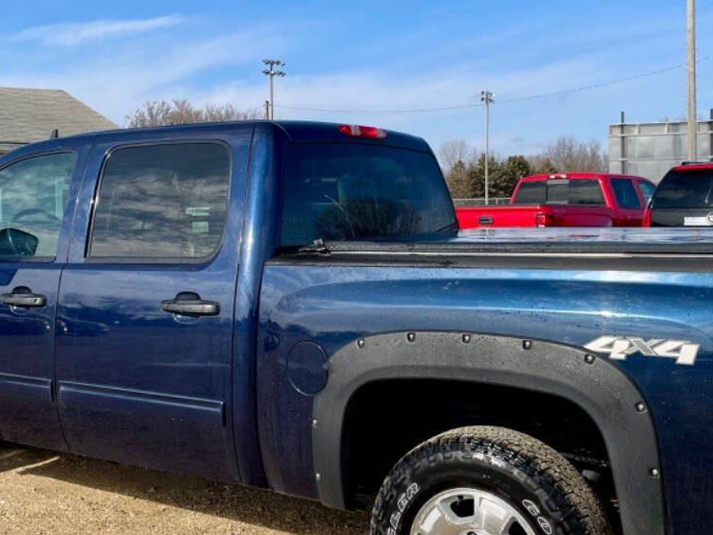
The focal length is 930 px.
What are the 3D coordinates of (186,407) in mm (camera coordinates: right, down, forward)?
(-665, 548, 3658)

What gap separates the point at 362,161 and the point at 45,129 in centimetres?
1870

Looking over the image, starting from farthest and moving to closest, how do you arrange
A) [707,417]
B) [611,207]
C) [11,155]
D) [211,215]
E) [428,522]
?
[611,207] > [11,155] > [211,215] > [428,522] > [707,417]

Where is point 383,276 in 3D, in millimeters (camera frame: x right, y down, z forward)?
(93, 29, 3237)

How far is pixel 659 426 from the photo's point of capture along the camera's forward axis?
2737 mm

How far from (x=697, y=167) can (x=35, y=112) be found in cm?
1714

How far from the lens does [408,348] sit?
10.2 feet

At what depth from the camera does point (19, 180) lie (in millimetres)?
4429

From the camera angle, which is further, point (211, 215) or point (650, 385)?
point (211, 215)

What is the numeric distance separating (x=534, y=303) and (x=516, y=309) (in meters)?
0.06

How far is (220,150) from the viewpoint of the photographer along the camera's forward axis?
12.6 feet

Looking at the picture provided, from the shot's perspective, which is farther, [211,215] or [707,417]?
[211,215]

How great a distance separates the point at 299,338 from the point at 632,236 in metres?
1.35

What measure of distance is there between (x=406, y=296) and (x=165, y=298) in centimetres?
108

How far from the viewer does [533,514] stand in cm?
293

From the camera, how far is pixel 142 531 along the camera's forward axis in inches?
175

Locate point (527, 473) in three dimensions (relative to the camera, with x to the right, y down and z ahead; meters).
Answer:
(0.53, 0.63, 2.93)

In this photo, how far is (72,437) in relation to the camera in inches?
161

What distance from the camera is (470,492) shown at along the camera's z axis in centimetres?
306

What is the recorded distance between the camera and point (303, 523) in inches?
180

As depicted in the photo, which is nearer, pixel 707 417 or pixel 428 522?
pixel 707 417

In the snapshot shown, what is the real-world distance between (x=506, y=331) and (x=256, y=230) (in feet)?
3.71

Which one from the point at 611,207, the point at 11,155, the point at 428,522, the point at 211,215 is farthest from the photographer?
the point at 611,207
